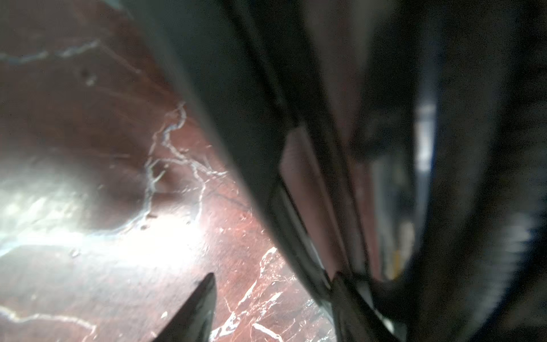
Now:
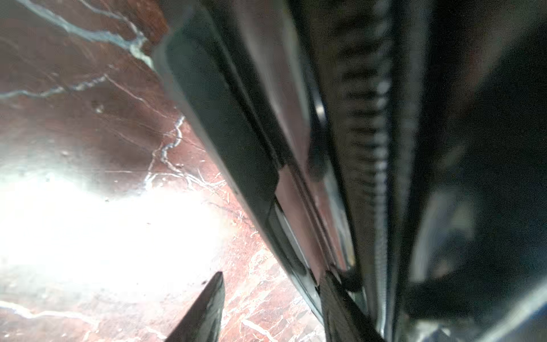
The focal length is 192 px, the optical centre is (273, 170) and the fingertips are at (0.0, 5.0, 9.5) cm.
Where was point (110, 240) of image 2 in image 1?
[107, 235]
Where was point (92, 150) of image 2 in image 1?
[83, 129]
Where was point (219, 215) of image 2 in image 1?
[227, 208]
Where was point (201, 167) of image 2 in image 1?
[208, 153]
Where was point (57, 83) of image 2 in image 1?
[40, 47]
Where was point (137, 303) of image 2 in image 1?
[139, 305]
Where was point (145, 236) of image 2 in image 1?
[146, 230]
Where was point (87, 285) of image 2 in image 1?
[82, 286]
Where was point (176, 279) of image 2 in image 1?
[181, 278]
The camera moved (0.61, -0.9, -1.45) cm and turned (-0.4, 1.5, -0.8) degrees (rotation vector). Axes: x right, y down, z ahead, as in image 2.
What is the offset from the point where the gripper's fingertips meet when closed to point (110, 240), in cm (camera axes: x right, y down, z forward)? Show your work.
Match in image 1: (107, 235)
Lens distortion: small
Without the rotation = (107, 235) rotated by (0.4, -1.5, 0.8) degrees = (98, 233)
Shift in x = 98 − 110 = -12 px
Pixels from centre = 98 − 273 = -175 px
Depth = (focal length × move right − pixels from centre × move ahead) / shift = (192 × 0.61 − (-175) × (-1.45)) / (-12) = (117.12 − 253.75) / (-12) = -136.63 / (-12) = 11.4 cm
Right of the camera ≈ -9.7 cm
Down from the camera ≈ 4.0 cm
From the fingertips = (right, down, depth) − fingertips = (-9.7, 4.0, 11.4) − (0.0, 5.0, 9.5) = (-9.7, -1.0, 1.9) cm
If I closed now, would that point be between the fingertips? no
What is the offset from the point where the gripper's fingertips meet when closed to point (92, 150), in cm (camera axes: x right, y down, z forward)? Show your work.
Match in image 1: (83, 129)
Lens distortion: small
Without the rotation = (83, 129) rotated by (0.4, -1.5, 0.8) degrees = (73, 124)
Shift in y = 124 − 150 = -26 px
Pixels from centre = 124 − 170 = -46 px
Depth = (focal length × move down − pixels from centre × move ahead) / shift = (192 × (-0.9) − (-46) × (-1.45)) / (-26) = (-172.8 − 66.7) / (-26) = -239.5 / (-26) = 9.2 cm
Right of the camera = (x − centre x) × depth / focal length = (92 − 273) × 9.2 / 192 = -8.7 cm
Down from the camera = (y − centre y) × depth / focal length = (150 − 170) × 9.2 / 192 = -1.0 cm
From the fingertips = (right, down, depth) − fingertips = (-8.7, -1.0, 9.2) − (0.0, 5.0, 9.5) = (-8.7, -6.0, -0.3) cm
If I closed now, would that point be between the fingertips? no
